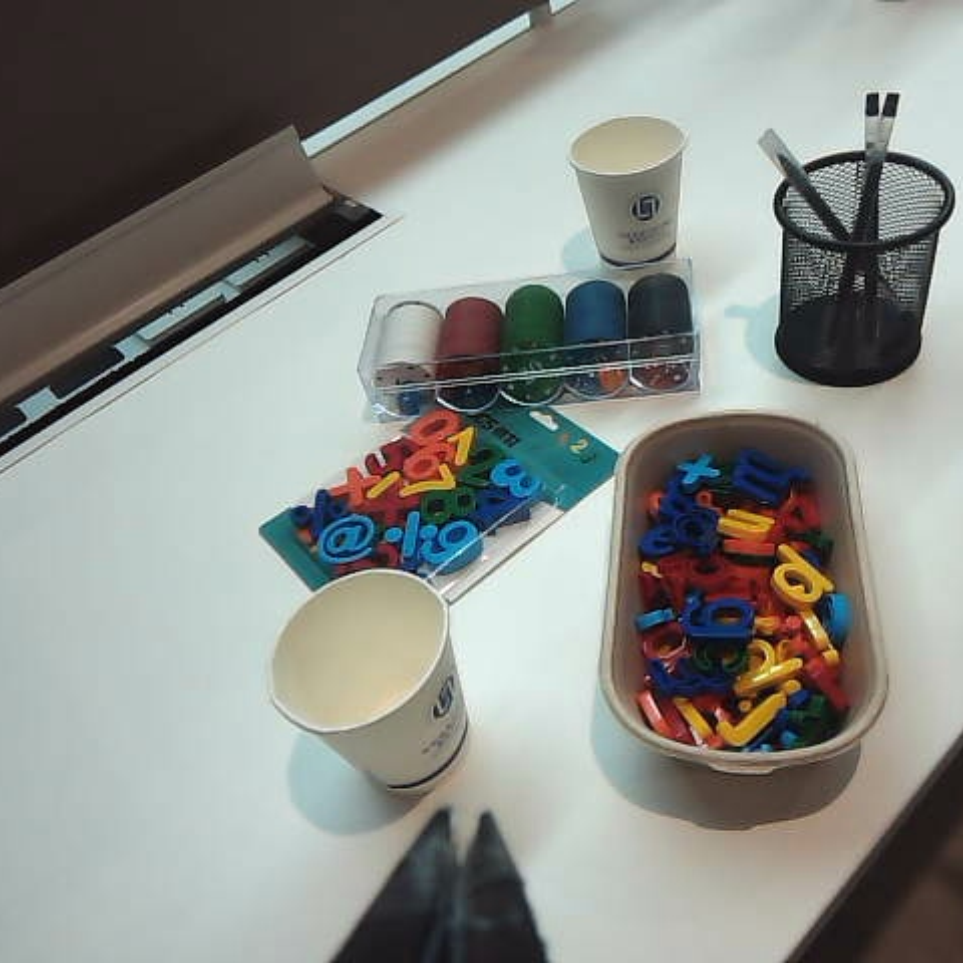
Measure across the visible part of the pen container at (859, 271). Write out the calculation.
Physical span ≈ 12.6 cm
Edges: (863, 155), (863, 384)
Span in the image = 384 - 155 = 229 px
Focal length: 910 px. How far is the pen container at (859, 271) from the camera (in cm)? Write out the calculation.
Depth = focal length × physical span / span in the image = 910 × 12.6 / 229 = 50.1 cm
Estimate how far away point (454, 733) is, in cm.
39.4
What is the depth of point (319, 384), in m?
0.614
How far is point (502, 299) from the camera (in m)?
0.585
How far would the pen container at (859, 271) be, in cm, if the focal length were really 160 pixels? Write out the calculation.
Depth = focal length × physical span / span in the image = 160 × 12.6 / 229 = 8.8 cm
